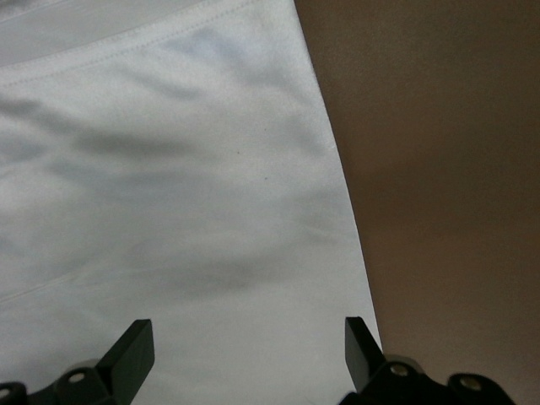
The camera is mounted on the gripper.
Give me the in-plane correction for aiming the gripper at the cloth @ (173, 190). (Unit: m) Answer in a sentence.
The end effector points straight at the cloth after shifting 0.055 m left and 0.062 m up.
The cloth: how far in front of the fingers, along the direction the hand points? (Unit: m) Answer in a sentence.
Depth-wise, along the approach, the cloth lies in front of the fingers by 0.063 m.
